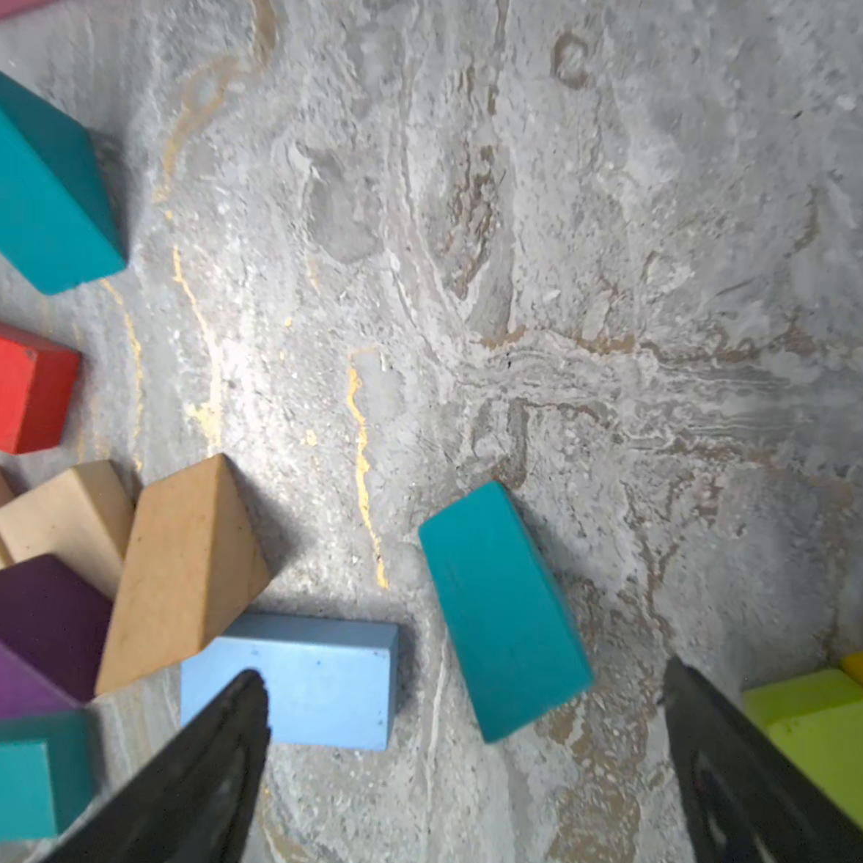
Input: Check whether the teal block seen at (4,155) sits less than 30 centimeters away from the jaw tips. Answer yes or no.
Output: Yes
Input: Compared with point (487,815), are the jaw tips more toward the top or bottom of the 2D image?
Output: Top
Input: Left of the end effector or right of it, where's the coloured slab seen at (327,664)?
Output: left
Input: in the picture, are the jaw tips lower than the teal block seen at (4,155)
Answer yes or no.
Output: Yes
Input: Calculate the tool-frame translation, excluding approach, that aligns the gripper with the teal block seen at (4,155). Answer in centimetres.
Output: left: 12 and up: 9
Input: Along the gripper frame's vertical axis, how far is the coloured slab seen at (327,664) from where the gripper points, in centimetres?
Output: down: 3
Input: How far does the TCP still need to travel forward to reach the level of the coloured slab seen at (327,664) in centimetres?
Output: 3
